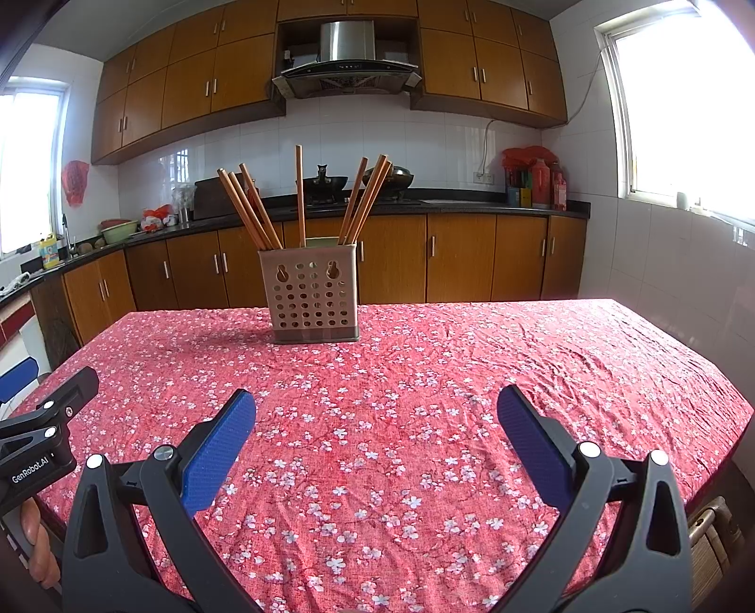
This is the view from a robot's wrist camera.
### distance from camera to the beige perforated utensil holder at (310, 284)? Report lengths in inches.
15.1 in

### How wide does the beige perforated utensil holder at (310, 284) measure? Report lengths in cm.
12.7 cm

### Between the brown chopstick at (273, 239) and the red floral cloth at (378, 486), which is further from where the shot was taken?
The brown chopstick

